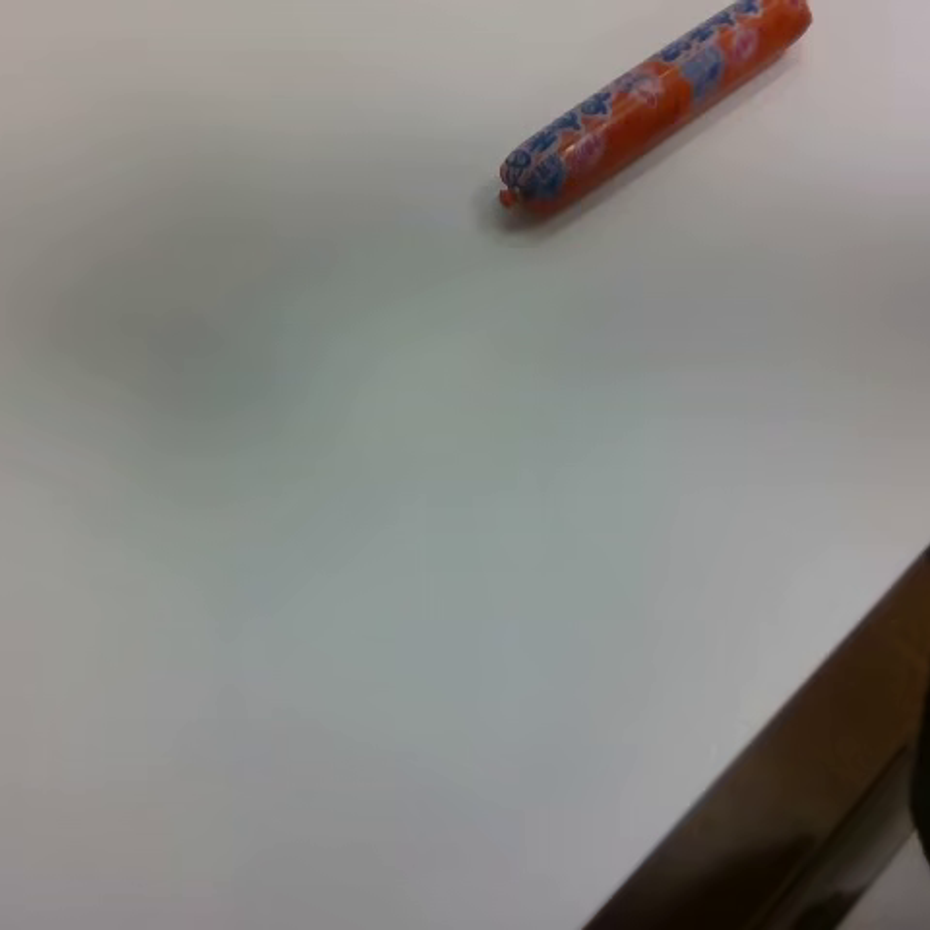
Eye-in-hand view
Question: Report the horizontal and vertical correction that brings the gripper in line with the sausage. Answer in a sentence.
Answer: Move 7.8 cm right and 0.9 cm up to align with the sausage.

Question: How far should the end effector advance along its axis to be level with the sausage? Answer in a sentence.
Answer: That'd be 36.3 cm.

